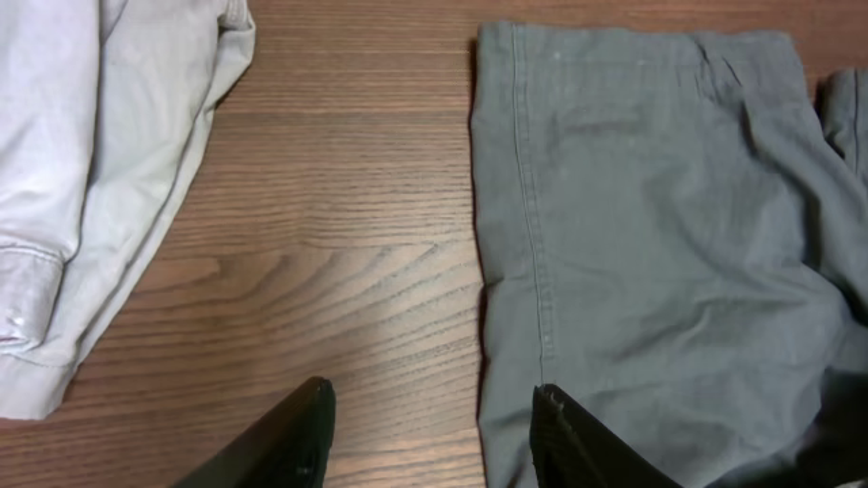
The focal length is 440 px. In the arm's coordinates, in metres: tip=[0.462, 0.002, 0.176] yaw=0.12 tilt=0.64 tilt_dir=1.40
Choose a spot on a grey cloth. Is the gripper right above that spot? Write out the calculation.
Grey cloth: at (673, 197)
Going straight down, the gripper lands at: (372, 343)
Offset right in the picture ≈ 0.222 m
Offset up in the picture ≈ 0.107 m
Picture right, in the arm's axes = (cos(yaw), sin(yaw)) = (cos(0.12), sin(0.12)) = (0.993, 0.120)
Picture up, in the arm's axes = (-sin(yaw), cos(yaw)) = (-0.120, 0.993)
Move = offset right × picture right + offset up × picture up = 0.222 × (0.993, 0.120) + 0.107 × (-0.120, 0.993) = (0.208, 0.133) m
Target = tip + move = (0.462, 0.002) + (0.208, 0.133) = (0.670, 0.135) m
Length of the move = √(0.208² + 0.133²) = 0.247 m
Lined up (within 0.02 m)? 0.247 ≥ 0.02, so no
